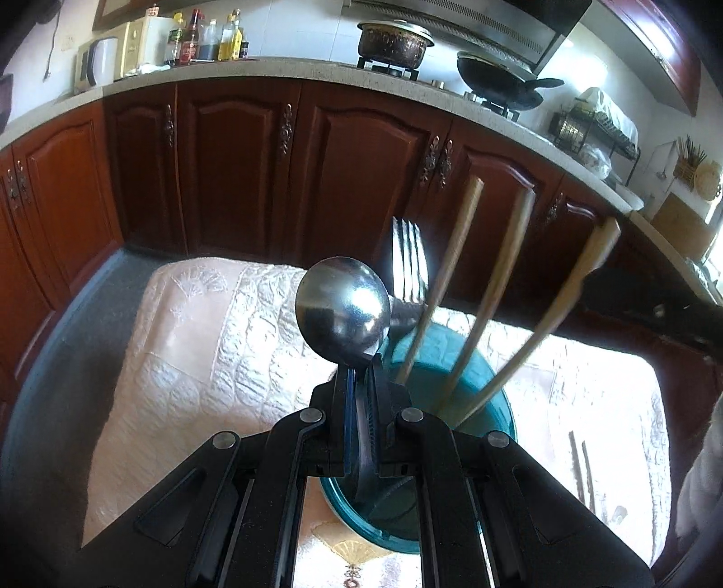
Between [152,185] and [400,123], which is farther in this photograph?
[152,185]

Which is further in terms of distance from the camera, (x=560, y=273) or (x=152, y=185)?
(x=560, y=273)

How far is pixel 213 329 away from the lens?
231 mm

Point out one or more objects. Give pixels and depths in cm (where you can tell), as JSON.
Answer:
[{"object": "metal spoon", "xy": [344, 310], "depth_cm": 10.3}, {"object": "white quilted cloth", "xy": [217, 344], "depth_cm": 22.5}, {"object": "teal cup", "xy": [500, 413], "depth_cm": 14.6}, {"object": "fork", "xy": [409, 253]}]

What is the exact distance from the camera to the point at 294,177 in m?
0.734

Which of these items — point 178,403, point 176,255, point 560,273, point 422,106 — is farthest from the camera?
point 176,255

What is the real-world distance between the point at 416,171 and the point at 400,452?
755 millimetres

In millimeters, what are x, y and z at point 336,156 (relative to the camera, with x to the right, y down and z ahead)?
(-57, -378, 689)

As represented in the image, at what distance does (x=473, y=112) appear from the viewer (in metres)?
0.551

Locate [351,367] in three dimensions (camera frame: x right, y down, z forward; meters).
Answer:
(-0.002, 0.029, 0.110)

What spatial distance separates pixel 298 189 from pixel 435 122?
42.8cm

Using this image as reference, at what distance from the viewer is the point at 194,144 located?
0.648m

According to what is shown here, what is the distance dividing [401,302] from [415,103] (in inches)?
26.15

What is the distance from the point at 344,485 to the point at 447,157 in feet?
2.505

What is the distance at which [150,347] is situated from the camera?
209 millimetres

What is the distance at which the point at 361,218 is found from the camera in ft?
2.682

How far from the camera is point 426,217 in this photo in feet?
2.611

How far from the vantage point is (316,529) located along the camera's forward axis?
15.9 centimetres
